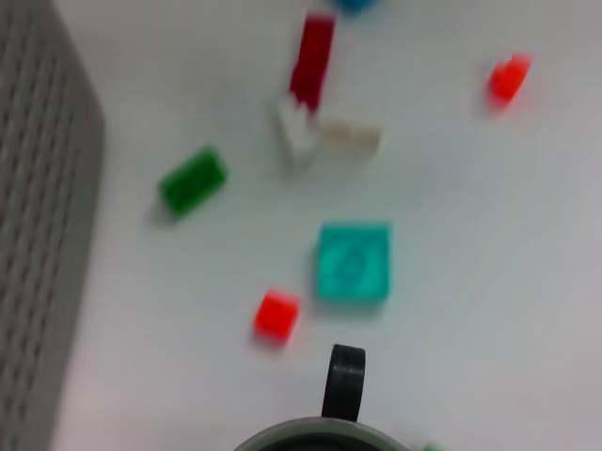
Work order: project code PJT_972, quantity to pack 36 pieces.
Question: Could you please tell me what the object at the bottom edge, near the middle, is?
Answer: It is a dark mug with a black handle.

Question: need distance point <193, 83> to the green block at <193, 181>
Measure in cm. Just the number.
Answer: 5.9

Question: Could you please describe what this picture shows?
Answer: A slightly blurry view from above shows small colourful blocks scattered on a white surface, with a dark mug at the bottom and a grey textured object along the left side.

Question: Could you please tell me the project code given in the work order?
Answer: PJT_972

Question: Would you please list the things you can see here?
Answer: Colourful blocks, a dark mug, a grey textured object, a white surface

